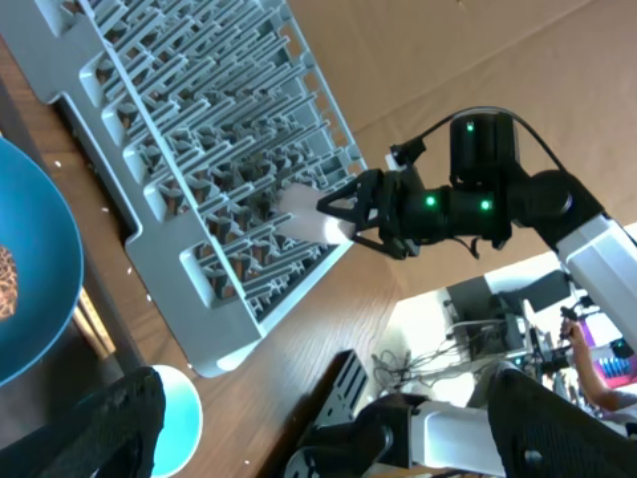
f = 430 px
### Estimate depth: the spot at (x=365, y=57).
0.911 m

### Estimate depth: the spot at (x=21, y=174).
0.339 m

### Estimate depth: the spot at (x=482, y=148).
0.451 m

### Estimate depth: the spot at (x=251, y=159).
0.671 m

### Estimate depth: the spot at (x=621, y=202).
0.812 m

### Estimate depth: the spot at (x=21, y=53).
0.411 m

